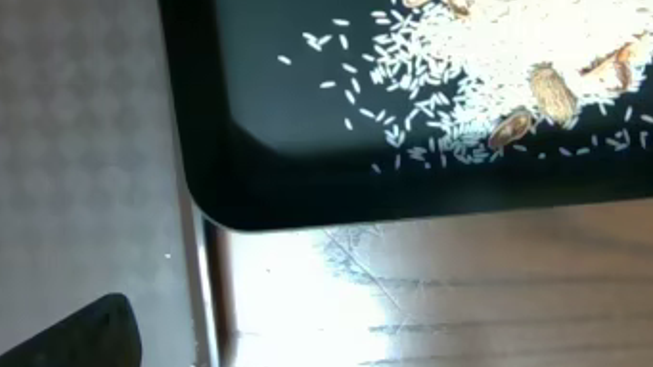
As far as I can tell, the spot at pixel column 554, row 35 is 0.255 m from the camera.
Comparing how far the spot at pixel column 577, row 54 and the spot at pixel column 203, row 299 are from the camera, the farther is the spot at pixel column 203, row 299.
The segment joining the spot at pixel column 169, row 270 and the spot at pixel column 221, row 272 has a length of 0.024 m.
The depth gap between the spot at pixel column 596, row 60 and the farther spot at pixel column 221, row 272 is 0.053 m.
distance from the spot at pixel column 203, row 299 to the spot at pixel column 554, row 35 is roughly 0.201 m
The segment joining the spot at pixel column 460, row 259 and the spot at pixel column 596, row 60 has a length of 0.110 m.
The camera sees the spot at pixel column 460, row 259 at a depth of 0.293 m.
